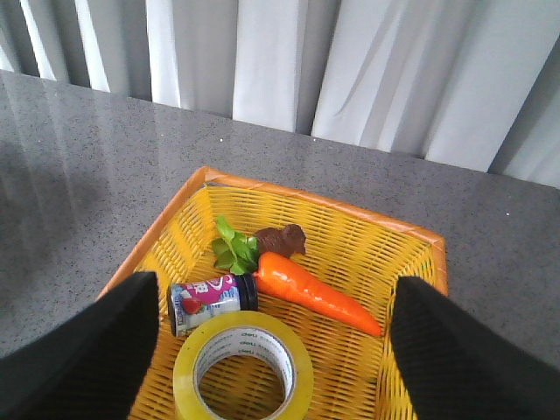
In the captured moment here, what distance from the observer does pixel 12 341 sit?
39.0cm

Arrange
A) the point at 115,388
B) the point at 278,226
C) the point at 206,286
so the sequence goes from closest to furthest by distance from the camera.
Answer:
1. the point at 115,388
2. the point at 206,286
3. the point at 278,226

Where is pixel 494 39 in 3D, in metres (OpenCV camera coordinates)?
(0.268, -0.197, 0.535)

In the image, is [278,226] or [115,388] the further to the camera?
[278,226]

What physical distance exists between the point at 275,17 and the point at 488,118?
1.068ft

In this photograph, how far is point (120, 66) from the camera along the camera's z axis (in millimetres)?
699

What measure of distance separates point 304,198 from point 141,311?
391 mm

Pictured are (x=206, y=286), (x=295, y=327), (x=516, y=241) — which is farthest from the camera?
(x=516, y=241)

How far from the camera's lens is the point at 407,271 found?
1.552ft

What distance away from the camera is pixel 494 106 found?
0.592m

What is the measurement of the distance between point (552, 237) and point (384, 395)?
0.360 metres

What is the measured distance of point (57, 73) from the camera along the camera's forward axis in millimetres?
712

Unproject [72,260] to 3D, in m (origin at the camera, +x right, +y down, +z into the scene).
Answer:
(-0.219, 0.065, 0.464)

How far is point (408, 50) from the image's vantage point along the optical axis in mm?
574

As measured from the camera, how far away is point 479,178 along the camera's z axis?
2.145 ft

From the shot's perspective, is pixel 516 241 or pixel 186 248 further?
pixel 516 241

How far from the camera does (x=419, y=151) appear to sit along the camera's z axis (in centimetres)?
69.5

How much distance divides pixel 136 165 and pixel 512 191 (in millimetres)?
543

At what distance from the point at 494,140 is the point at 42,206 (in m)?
0.609

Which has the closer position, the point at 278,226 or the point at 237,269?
the point at 237,269

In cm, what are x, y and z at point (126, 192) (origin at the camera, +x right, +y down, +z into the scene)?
(-19.0, -1.0, 54.6)

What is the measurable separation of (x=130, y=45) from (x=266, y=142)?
262mm

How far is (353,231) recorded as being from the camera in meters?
0.482
